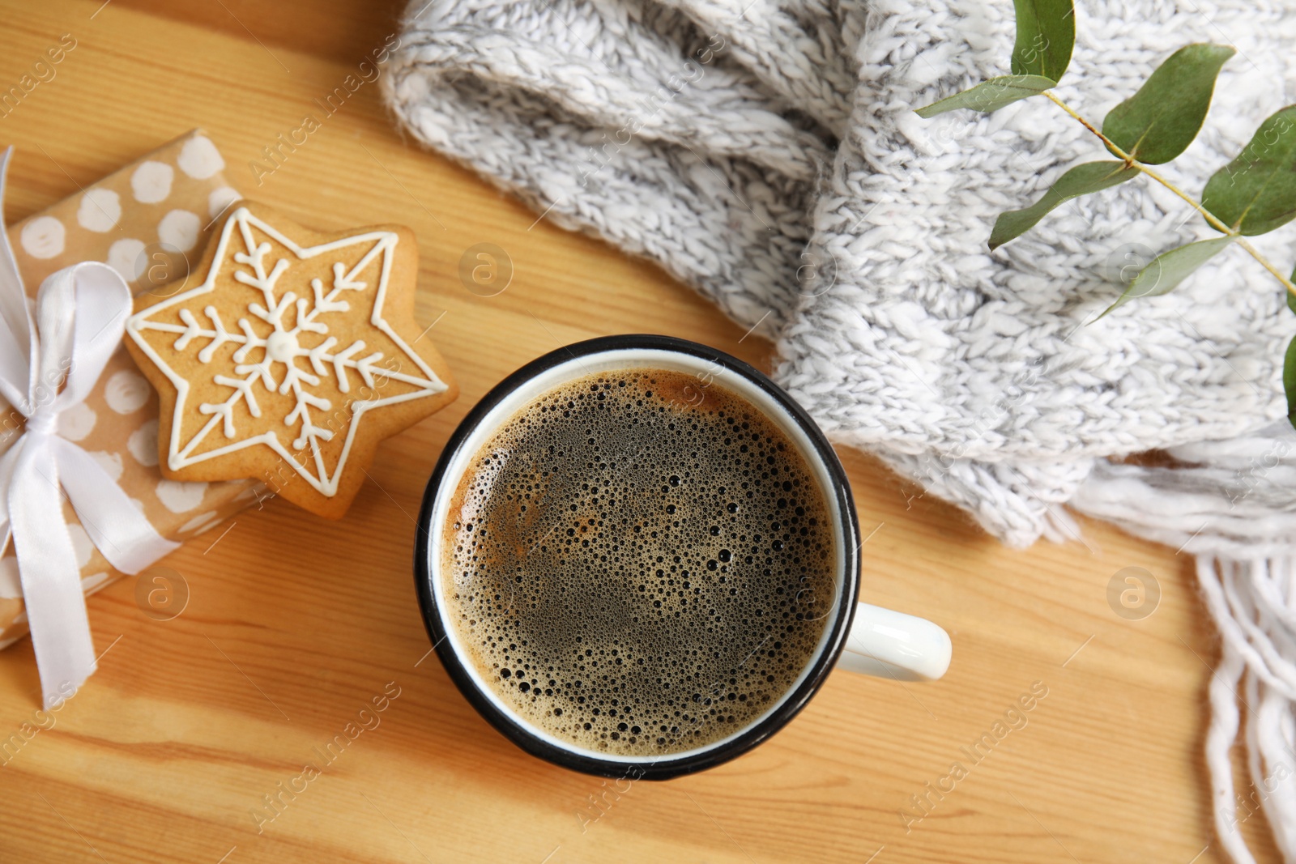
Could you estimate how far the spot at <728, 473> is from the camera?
22.9 cm
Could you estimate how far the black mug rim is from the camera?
21.7 cm
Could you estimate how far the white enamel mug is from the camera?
21.5 cm
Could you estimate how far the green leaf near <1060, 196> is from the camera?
22.7 cm
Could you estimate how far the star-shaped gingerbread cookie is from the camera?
26.0 cm
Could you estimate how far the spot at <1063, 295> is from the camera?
25.7 cm
